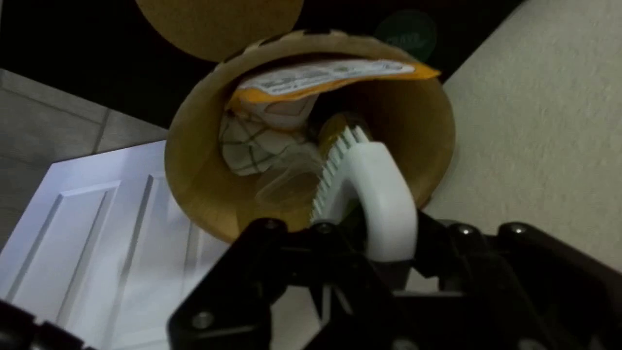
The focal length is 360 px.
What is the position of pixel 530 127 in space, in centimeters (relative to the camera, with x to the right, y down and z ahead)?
(23.3, -5.2, 38.2)

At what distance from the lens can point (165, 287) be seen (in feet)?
2.862

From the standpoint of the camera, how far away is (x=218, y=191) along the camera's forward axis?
1.402ft

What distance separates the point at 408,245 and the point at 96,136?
57.90 inches

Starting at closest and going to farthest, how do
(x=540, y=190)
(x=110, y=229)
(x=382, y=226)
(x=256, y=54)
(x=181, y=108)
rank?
(x=382, y=226), (x=256, y=54), (x=181, y=108), (x=540, y=190), (x=110, y=229)

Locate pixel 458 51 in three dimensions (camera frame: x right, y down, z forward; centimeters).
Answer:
(19.4, -16.7, 47.5)

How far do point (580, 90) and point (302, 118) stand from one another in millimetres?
278

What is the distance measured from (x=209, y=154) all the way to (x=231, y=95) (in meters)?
0.088

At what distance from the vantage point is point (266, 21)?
1.361ft

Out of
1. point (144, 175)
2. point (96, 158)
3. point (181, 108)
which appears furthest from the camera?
point (96, 158)

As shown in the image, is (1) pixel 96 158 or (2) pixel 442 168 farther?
(1) pixel 96 158

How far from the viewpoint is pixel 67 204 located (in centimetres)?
120.9

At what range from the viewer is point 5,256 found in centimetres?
112.3

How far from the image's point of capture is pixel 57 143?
52.57 inches

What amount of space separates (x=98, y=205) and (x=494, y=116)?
3.917ft

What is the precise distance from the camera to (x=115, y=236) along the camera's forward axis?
104.5 cm

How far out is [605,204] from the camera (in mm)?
311

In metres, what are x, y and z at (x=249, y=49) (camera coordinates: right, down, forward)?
(-0.051, -0.102, 0.285)

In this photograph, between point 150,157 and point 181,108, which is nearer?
point 181,108

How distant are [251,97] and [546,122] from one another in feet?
1.028

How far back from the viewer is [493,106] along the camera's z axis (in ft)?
1.392

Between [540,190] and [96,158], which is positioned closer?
[540,190]

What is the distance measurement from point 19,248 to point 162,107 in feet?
3.369
